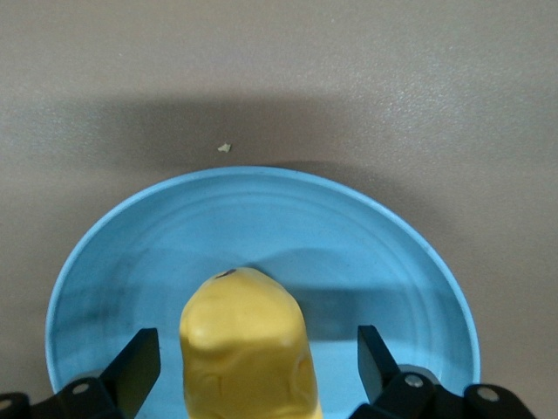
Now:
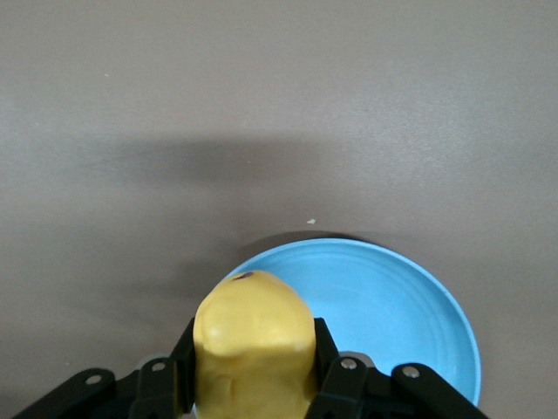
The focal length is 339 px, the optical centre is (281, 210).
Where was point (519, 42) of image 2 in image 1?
out of view
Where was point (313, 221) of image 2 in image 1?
[226, 147]
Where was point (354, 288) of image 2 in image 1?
[294, 248]
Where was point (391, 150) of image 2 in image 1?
[342, 25]
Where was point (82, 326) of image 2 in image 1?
out of view
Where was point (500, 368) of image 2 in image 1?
[508, 356]
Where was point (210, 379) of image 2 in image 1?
moved
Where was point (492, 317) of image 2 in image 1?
[498, 284]
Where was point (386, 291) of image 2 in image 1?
[342, 250]
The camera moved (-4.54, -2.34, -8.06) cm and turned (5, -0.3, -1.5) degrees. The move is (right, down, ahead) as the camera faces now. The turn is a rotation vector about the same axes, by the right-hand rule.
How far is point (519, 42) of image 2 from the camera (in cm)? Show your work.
Match in image 1: out of view, so can't triangulate
Depth by eye: about 20.8 cm
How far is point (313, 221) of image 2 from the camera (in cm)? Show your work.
Match in image 1: (226, 147)
Lens distortion: small
Without the rotation = (226, 147) rotated by (-5, 0.3, 1.5) degrees = (230, 176)
Parallax in x = 230 - 313 = -83 px
Pixels from centre = 230 - 281 = -51 px
Depth = (focal length * move right - pixels from centre * move ahead) / parallax = (339 * (-4.54) - (-51) * (-8.06)) / (-83) = (-1539.06 - 411.06) / (-83) = -1950.12 / (-83) = 23.5 cm
